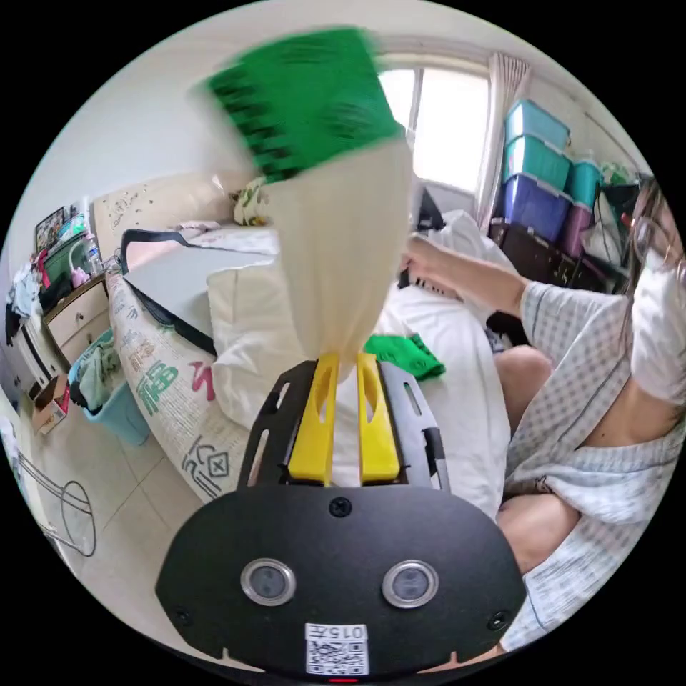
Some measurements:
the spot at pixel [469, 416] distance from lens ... 22.6 cm.
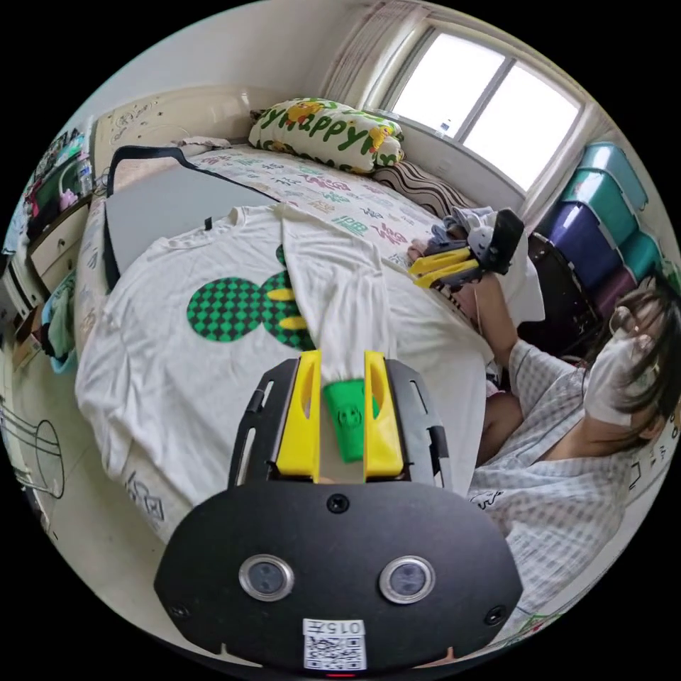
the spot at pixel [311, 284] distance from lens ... 30.2 cm.
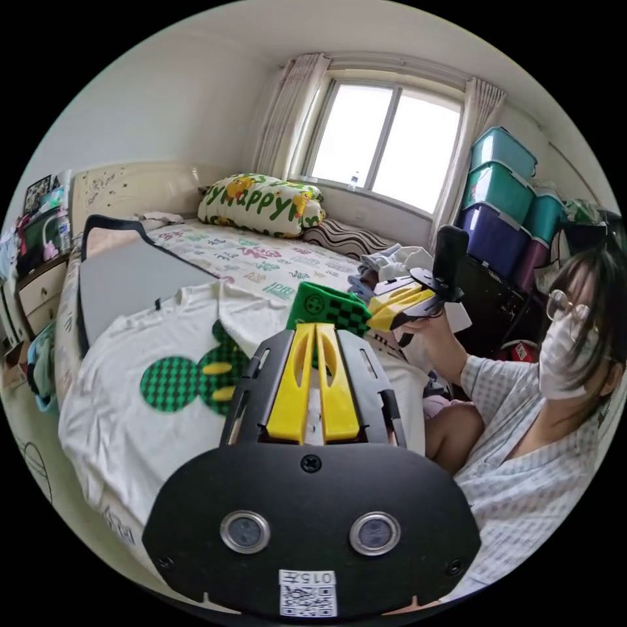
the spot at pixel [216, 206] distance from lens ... 116.1 cm.
